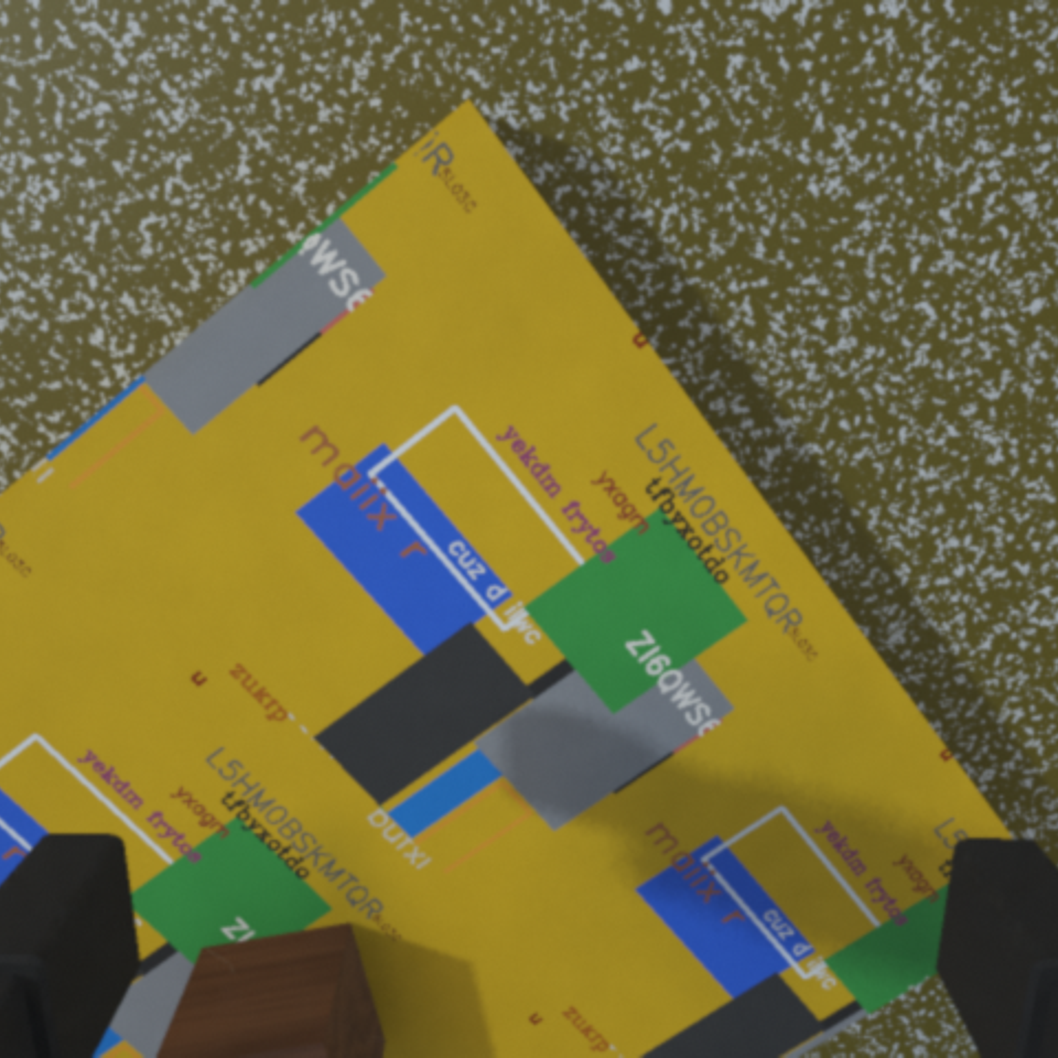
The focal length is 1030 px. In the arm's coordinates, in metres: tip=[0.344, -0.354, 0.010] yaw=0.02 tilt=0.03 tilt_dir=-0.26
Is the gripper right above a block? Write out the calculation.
Block: pixel (278, 1001)
Where the gripper would land: (532, 653)
Error right in the image ≈ -0.039 m
Error up in the image ≈ -0.052 m
Image right, in the arm's axes = (cos(yaw), sin(yaw)) = (cos(0.02), sin(0.02)) = (1.000, 0.020)
Image up, in the arm's axes = (-sin(yaw), cos(yaw)) = (-0.020, 1.000)
Move = error right * image right + error up * image up = -0.039 * (1.000, 0.020) + (-0.052) * (-0.020, 1.000) = (-0.038, -0.053) m
Target = tip + move = (0.344, -0.354) + (-0.038, -0.053) = (0.306, -0.407) m
Distance to move = sqrt((-0.038)^2 + (-0.053)^2) = 0.065 m
Lined up (within 0.02 m)? 0.065 >= 0.02, so no
